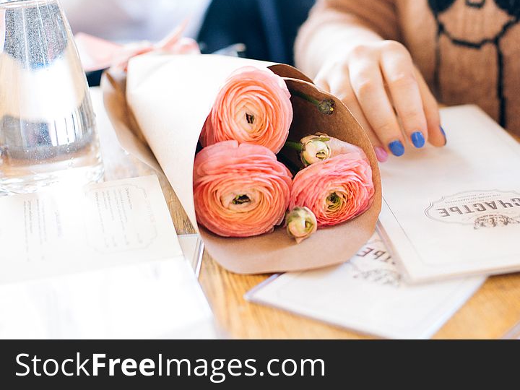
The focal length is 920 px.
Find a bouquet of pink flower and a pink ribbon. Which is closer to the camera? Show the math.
Bouquet of pink flower: pixel (252, 158), depth ≈ 62.9 cm
Pink ribbon: pixel (126, 53), depth ≈ 89.3 cm
Compare the depths: 62.9 < 89.3
Closer: bouquet of pink flower
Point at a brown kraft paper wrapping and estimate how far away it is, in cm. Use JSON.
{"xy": [173, 139], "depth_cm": 67.0}
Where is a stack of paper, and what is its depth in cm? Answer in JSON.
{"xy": [485, 207], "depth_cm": 66.9}
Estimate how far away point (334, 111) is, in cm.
68.6
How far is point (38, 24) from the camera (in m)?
0.691
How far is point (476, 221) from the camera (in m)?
0.651
